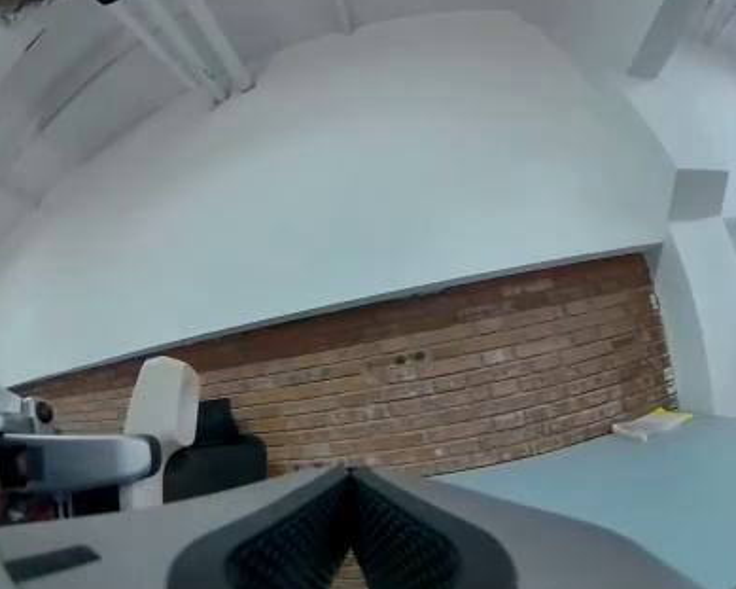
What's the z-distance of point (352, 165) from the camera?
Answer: 1123 mm or so.
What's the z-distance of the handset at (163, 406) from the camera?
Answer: 144 mm or so.
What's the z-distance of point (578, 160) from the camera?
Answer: 985 mm or so.
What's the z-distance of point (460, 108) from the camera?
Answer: 1131 mm or so.
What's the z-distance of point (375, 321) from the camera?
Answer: 1075 mm or so.
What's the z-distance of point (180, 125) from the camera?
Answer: 1427 mm or so.
